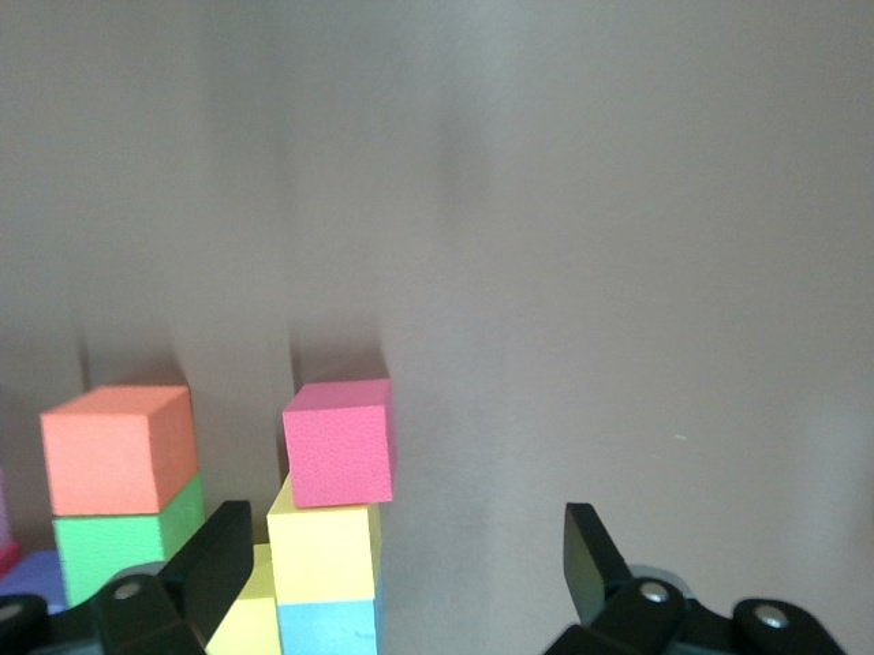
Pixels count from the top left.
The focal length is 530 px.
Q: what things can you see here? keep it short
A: colorful blocks, black gripper fingers, a plain grey surface
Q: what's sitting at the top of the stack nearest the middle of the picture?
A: it's a pink block with a textured surface.
Q: Gripper pointing at the red block at column 340, row 442 with under 22 mm of offset from its axis? (Y/N)
A: N.
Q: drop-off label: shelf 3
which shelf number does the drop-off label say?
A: the label says shelf 3.
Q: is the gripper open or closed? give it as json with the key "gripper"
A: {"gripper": "open"}
